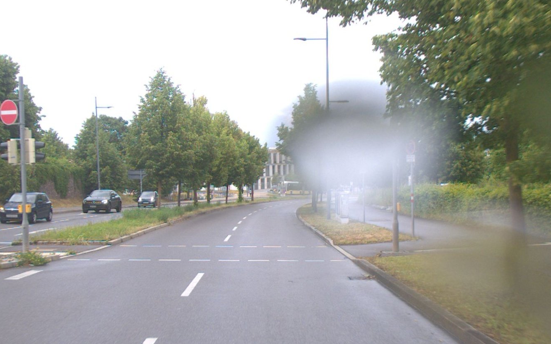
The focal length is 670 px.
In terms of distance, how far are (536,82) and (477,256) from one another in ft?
27.6

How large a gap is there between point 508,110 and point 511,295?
10.8 feet

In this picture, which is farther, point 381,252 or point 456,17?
point 381,252

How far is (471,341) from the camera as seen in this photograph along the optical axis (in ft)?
22.7

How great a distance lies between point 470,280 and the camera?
10.9 meters

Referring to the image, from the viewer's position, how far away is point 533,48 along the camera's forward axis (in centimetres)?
621

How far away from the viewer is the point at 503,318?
7.71 meters

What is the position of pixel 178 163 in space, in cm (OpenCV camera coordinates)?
(-551, -44, 3794)

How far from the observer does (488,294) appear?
932cm

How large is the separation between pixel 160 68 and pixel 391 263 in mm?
27308

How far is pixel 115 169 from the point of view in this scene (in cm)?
7145

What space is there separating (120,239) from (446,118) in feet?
48.3

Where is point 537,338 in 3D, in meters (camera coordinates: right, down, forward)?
(2.64, 1.61, 6.69)

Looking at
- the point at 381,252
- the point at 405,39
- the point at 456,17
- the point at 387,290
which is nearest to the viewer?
the point at 456,17

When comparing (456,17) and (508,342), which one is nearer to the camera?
(508,342)

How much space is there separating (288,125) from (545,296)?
3867cm

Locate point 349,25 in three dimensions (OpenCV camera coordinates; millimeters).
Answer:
(1121, -2130, 10218)

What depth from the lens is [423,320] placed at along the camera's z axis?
8353 mm

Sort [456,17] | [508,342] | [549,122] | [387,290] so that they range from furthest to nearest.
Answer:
[387,290] > [549,122] > [456,17] > [508,342]

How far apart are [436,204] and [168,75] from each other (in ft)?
55.0

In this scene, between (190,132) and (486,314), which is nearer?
(486,314)

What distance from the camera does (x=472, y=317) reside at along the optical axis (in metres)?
7.81

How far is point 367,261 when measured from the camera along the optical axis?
14.4m
